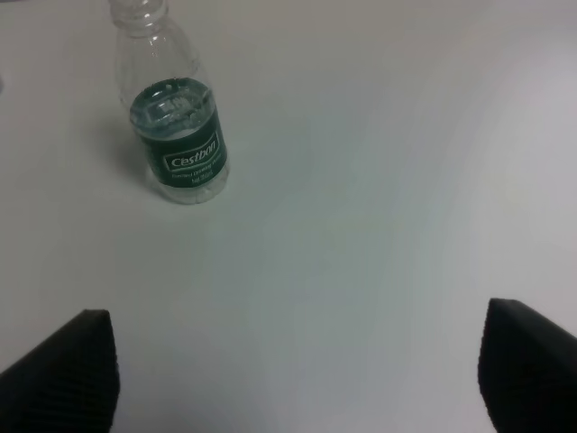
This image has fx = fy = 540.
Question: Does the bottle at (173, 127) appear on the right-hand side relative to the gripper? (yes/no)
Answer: no

